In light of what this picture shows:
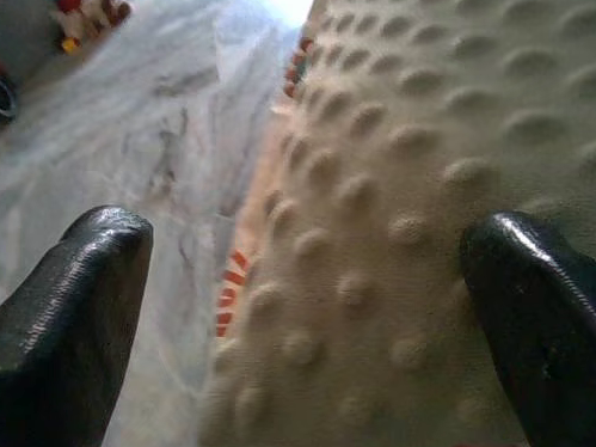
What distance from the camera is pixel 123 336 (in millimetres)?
91

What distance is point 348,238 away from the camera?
0.378 feet

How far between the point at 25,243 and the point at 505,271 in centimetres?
103.3

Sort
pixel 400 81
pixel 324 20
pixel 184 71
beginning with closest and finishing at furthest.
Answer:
pixel 400 81
pixel 324 20
pixel 184 71

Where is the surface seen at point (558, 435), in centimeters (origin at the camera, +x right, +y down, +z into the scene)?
(3.6, 3.0, 7.0)

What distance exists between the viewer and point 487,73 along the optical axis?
0.124m

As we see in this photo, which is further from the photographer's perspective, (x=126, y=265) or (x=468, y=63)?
(x=468, y=63)

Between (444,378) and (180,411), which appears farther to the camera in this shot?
(180,411)

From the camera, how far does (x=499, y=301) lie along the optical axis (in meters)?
0.086

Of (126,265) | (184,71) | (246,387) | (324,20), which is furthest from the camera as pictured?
(184,71)

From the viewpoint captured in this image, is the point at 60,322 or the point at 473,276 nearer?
the point at 60,322

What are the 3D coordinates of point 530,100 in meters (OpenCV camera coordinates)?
(0.054, -0.028, 0.114)

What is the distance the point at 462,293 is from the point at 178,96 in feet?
3.346

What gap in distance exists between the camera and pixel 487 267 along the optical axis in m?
0.090

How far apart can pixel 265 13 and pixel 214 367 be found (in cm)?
110.8

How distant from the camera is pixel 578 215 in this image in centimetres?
9.8

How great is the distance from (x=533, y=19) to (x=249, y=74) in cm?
89.1

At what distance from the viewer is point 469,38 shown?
0.451 ft

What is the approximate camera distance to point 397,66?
0.484 ft

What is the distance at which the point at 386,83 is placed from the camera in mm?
142

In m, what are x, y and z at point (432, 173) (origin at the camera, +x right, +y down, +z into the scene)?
(0.031, -0.011, 0.112)

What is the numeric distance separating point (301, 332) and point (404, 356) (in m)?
0.023

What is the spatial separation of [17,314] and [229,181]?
77.0 centimetres
